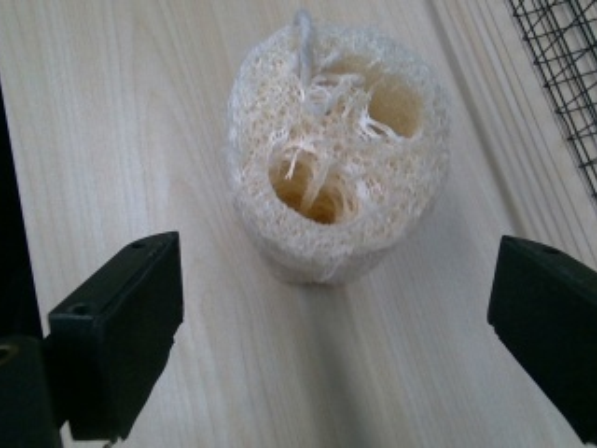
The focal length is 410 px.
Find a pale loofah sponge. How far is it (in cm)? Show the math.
Position in the image: (336, 150)
Opposite edges: (226, 148), (446, 148)
Size in the image = 446 - 226 = 220 px
Actual size ≈ 5.7 cm
Distance from the camera = focal length × actual size / size in the image = 410 × 5.7 / 220 = 10.6 cm
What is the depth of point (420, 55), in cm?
19.3
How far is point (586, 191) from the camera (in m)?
0.180
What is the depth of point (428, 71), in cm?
10.5
